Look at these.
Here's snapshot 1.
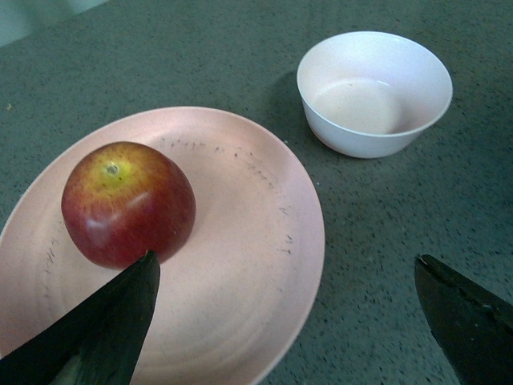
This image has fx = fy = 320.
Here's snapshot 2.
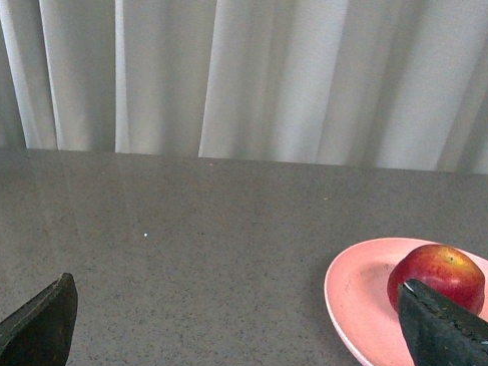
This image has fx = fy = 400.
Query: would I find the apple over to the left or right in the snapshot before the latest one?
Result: Left
